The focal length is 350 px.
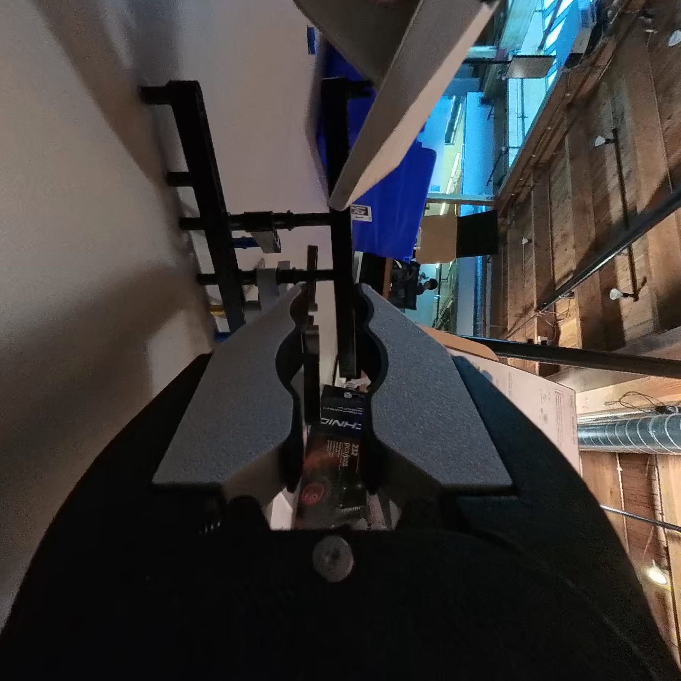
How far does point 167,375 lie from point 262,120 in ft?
0.48

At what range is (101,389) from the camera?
3.90 inches

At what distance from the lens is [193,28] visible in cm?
11.4

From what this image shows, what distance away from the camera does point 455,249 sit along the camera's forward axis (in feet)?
6.69

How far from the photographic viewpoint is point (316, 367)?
157 mm

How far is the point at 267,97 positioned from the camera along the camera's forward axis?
182mm

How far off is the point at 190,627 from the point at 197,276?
119 millimetres

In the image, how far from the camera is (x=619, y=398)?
312.9 centimetres

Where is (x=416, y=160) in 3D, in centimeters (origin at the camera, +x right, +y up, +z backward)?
(6.5, 15.5, -28.6)

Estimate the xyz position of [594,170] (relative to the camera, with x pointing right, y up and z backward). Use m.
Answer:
(3.622, 2.461, -4.878)

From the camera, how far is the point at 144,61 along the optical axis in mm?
95

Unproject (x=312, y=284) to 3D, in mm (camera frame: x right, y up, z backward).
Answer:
(-12, 25, -146)

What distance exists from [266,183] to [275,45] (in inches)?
2.95

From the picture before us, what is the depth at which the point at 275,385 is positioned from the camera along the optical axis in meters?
0.08

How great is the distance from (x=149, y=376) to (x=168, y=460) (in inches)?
2.42

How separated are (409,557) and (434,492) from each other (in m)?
0.01

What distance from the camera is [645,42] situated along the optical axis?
3.96 meters
